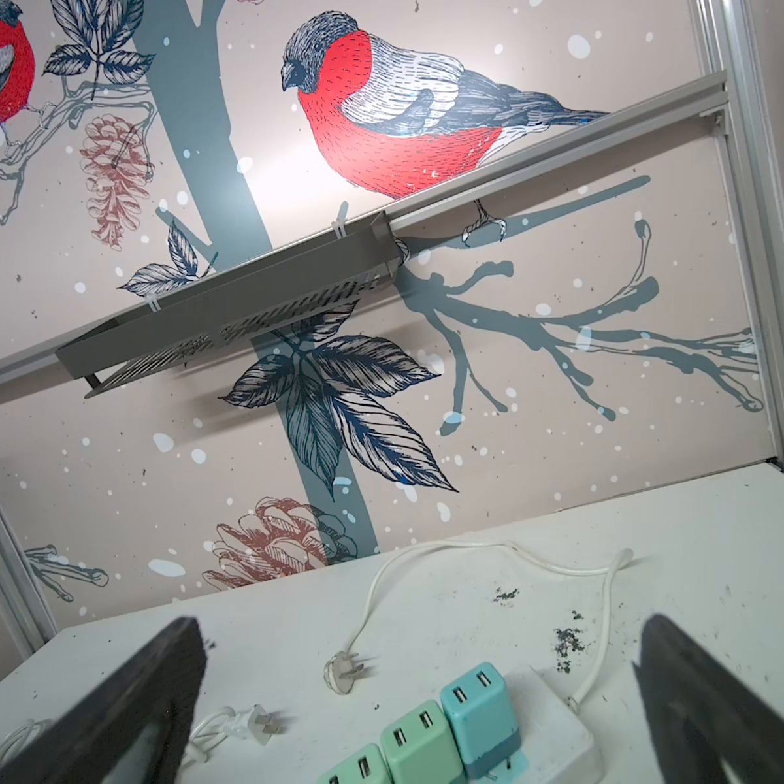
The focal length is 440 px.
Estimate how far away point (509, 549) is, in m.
0.544
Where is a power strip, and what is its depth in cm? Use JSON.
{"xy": [560, 755], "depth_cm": 27.8}
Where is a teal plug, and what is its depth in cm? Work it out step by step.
Position in the image: (481, 720)
Endpoints: (452, 730), (513, 709)
Size in the image = √((513 − 452)² + (730 − 709)²) = 65 px
Actual size ≈ 4.2 cm
Distance from the camera = focal length × actual size ÷ size in the image = 440 × 4.2 ÷ 65 = 28.4 cm
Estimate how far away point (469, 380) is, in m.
0.616
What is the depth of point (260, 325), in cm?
51.8
